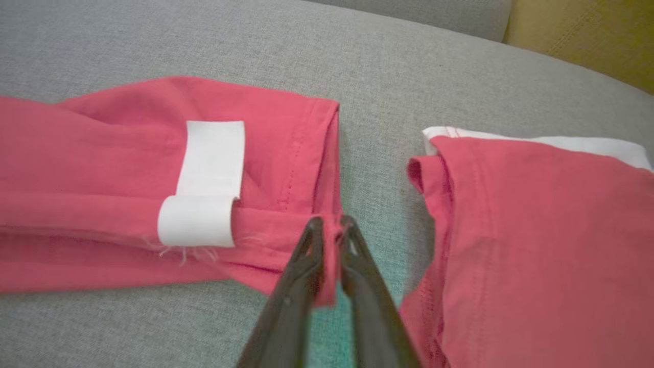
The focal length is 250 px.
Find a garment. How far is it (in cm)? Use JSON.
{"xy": [102, 153], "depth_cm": 11.5}
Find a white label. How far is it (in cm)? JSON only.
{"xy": [209, 184], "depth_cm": 10.8}
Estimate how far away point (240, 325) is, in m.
0.115
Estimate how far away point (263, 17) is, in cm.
19.9
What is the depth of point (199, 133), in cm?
11.7
